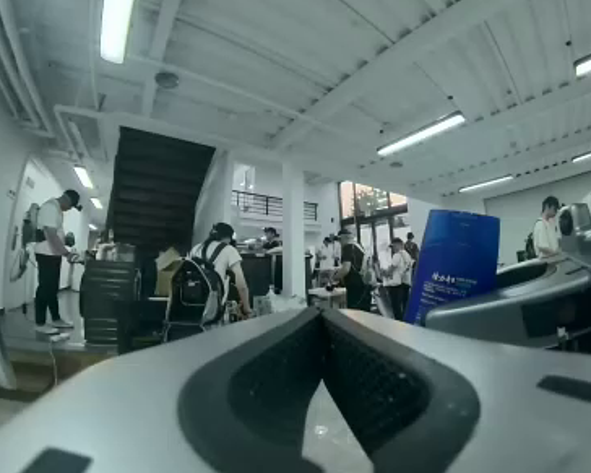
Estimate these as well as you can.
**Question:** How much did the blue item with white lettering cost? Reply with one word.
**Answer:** Unknown

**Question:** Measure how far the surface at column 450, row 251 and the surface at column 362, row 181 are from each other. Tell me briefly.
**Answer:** 4.12 m

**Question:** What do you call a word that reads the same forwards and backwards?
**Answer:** A word that reads the same in both directions is called a palindrome.

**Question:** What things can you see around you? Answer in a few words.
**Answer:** People, backpacks, dark staircase, blue container, ceiling lights, pillar, railing

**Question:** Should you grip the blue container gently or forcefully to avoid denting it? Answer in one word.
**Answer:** Gently

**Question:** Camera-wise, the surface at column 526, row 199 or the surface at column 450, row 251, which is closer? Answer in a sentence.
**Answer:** The closer one is the surface at column 450, row 251.

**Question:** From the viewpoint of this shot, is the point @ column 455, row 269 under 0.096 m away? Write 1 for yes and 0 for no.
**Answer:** 0

